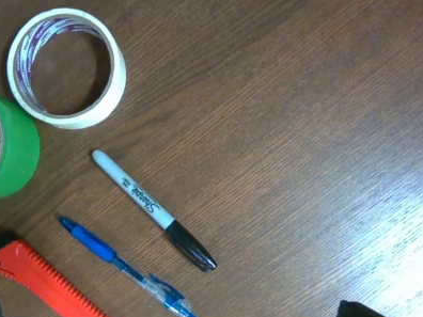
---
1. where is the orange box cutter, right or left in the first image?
left
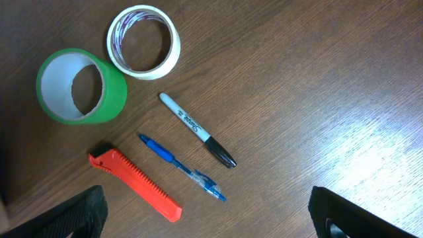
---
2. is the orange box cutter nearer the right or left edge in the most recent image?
left
